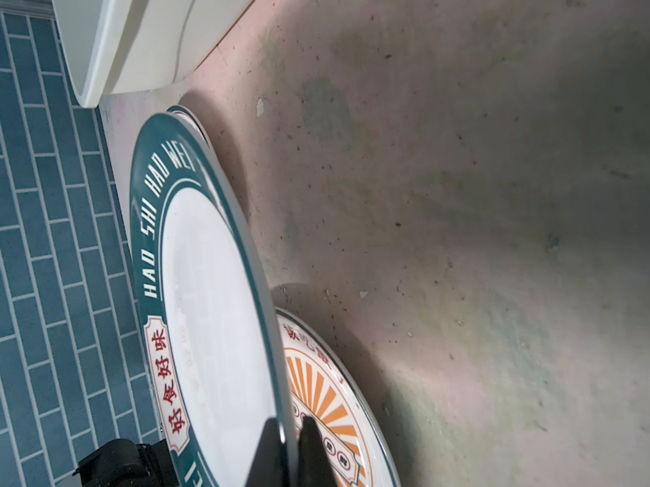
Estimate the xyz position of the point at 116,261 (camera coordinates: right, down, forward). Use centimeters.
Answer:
(-45.3, 3.7, 67.6)

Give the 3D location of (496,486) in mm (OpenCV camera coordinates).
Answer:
(72, 97, 157)

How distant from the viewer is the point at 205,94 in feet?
0.91

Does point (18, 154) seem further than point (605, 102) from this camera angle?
Yes

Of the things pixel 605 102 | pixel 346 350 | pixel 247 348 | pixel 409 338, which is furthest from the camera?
pixel 346 350

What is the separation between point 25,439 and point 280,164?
28.85 inches

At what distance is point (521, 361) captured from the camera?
0.456 feet

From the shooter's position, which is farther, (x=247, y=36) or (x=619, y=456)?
(x=247, y=36)

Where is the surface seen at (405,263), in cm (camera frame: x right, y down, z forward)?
(3.7, 0.9, 16.7)

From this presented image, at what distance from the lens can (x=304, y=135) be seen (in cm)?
20.0

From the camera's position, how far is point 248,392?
135mm

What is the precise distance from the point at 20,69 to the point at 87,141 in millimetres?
163

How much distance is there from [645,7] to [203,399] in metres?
0.21

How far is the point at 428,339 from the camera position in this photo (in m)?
0.17

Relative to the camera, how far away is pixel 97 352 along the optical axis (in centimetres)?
64.3

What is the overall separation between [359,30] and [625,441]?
175 millimetres

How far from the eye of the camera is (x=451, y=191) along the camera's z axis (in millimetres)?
145

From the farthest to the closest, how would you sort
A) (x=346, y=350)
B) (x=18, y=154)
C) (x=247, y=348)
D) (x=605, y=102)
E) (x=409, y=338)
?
1. (x=18, y=154)
2. (x=346, y=350)
3. (x=409, y=338)
4. (x=247, y=348)
5. (x=605, y=102)

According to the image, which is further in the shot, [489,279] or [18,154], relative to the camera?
[18,154]

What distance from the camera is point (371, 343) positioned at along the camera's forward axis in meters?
0.19

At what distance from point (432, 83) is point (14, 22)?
85.2 cm

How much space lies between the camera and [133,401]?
2.256 feet

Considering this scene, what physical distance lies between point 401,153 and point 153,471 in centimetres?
49.0
